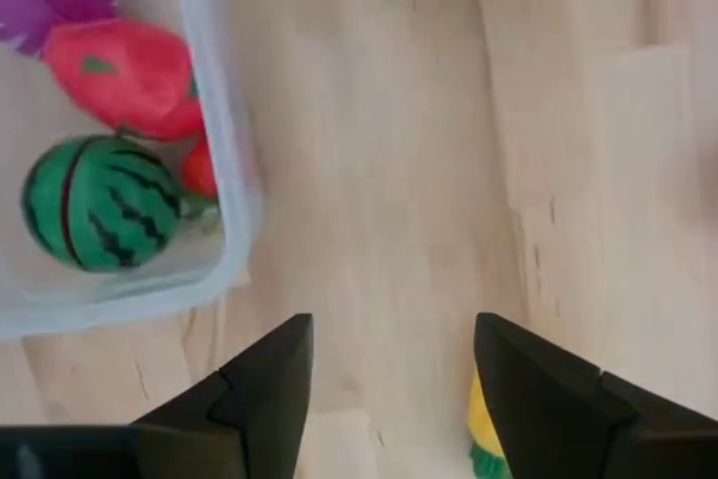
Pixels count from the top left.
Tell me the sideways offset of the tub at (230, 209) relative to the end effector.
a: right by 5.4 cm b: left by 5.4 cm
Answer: b
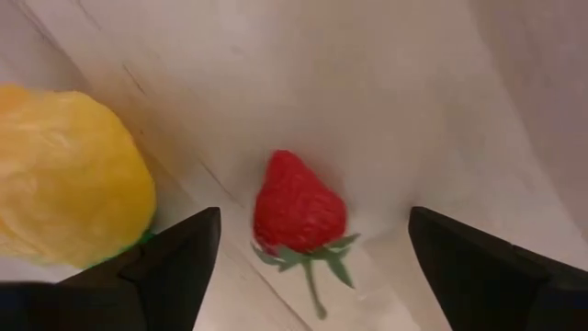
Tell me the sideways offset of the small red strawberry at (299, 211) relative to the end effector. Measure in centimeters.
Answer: left by 0.8 cm
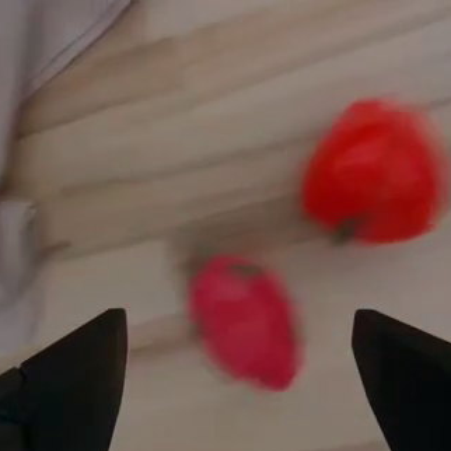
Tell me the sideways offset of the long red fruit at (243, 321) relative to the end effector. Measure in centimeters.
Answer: right by 0.8 cm
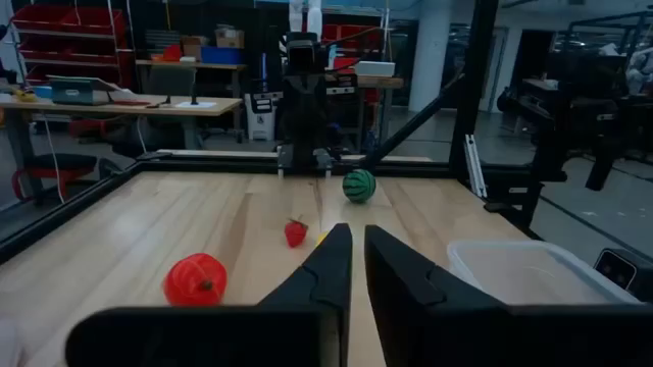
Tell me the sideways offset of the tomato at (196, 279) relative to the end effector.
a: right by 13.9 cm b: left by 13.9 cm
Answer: b
